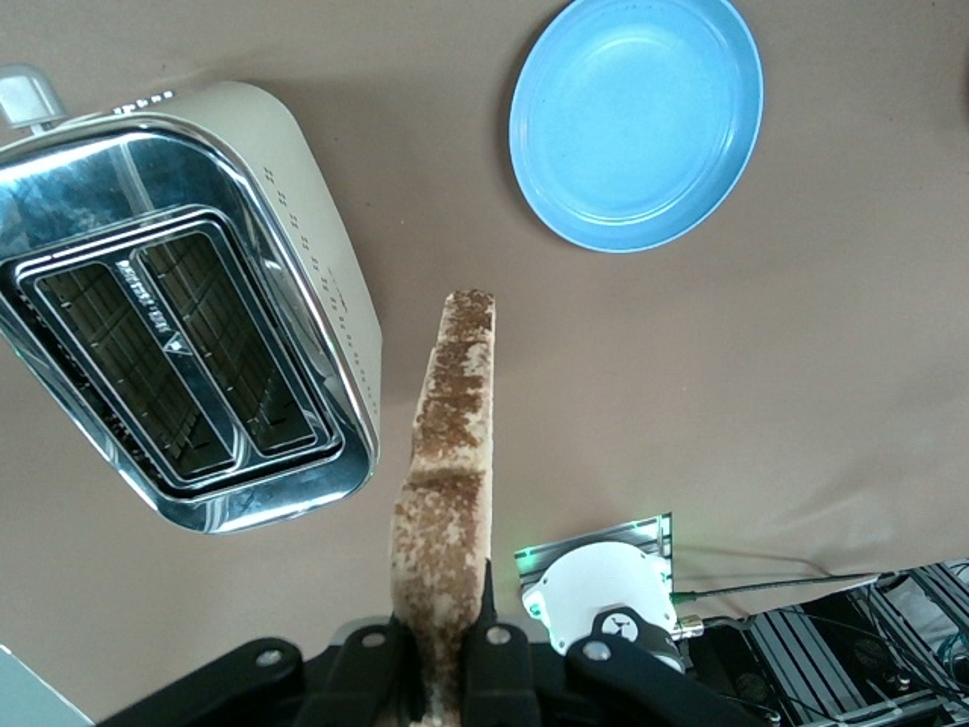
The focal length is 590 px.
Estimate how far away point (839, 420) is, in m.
0.669
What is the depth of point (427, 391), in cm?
15.8
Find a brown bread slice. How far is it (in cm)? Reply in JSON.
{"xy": [442, 500], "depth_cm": 12.6}
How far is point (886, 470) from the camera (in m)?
0.728
